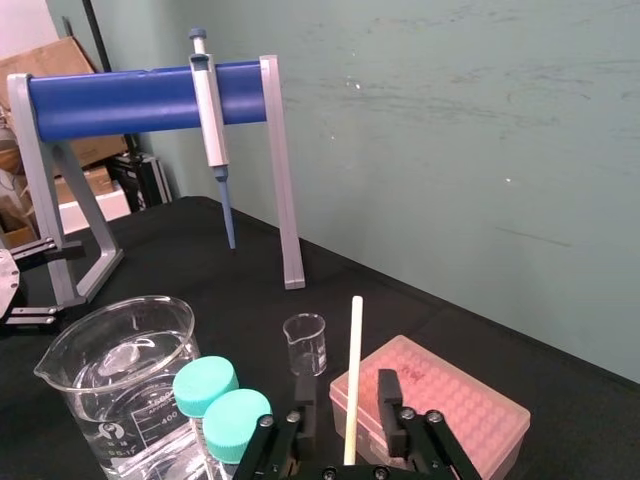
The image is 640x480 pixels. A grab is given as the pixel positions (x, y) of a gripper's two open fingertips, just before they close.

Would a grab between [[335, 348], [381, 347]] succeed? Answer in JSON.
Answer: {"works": true}

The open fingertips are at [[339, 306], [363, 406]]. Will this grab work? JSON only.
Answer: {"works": true}

